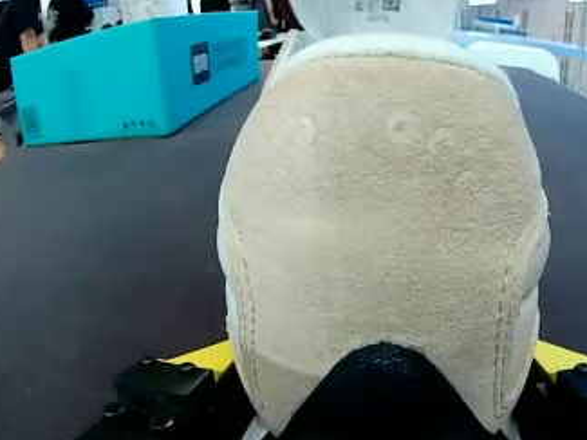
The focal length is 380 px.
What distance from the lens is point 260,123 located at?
0.263ft

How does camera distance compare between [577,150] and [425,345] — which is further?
[577,150]

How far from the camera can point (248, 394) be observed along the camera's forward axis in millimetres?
85

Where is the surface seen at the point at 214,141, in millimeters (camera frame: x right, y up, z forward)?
(-88, 82, 403)

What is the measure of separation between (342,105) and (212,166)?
282mm

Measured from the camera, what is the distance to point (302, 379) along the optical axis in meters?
0.077

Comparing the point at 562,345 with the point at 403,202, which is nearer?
the point at 403,202

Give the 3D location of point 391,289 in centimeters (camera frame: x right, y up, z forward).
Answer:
(1.8, -1.3, 7.1)

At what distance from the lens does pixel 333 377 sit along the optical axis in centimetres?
7.1

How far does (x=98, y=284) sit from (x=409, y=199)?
0.198m

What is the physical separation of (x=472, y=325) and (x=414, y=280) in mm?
15

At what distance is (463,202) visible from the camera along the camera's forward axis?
0.222ft

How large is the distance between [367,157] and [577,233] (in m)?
0.206

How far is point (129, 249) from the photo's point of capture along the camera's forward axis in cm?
23.3

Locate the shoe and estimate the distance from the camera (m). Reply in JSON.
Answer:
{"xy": [383, 222], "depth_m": 0.071}

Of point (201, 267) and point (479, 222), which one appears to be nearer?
point (479, 222)

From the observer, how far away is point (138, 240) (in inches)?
9.54

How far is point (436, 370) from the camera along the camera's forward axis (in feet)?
0.222
